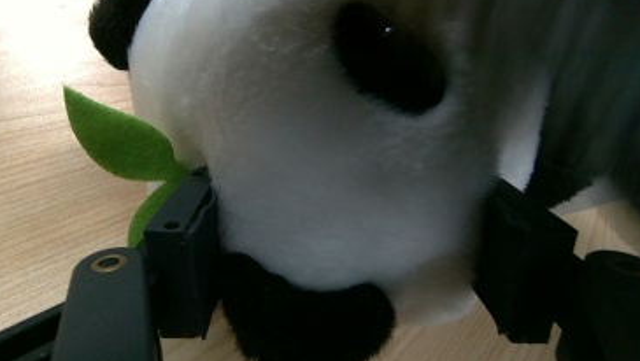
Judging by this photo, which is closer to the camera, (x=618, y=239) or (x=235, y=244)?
(x=235, y=244)

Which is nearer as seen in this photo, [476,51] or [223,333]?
[476,51]

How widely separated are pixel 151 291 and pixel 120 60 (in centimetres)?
7.9

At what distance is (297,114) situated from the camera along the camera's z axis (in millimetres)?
84

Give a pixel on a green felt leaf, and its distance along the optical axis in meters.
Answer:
(118, 141), 0.094 meters

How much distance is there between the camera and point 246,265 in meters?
0.08

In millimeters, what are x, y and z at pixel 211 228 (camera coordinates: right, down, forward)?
(-23, 10, 80)

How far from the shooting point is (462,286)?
8.8cm

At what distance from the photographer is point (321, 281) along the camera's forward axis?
0.09 metres

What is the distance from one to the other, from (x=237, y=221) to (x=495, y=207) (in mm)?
55

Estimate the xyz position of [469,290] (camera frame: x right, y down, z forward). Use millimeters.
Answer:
(34, 25, 89)

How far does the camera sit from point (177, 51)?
0.10 meters

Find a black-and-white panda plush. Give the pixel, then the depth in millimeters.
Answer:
(321, 151), 85 millimeters

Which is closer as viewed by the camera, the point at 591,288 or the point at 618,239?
the point at 591,288

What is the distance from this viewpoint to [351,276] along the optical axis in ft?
0.30

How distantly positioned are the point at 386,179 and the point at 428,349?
0.09 metres

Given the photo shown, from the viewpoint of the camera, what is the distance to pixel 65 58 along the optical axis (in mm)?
170

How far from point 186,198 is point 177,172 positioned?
24 mm

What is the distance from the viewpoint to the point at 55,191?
0.427 feet
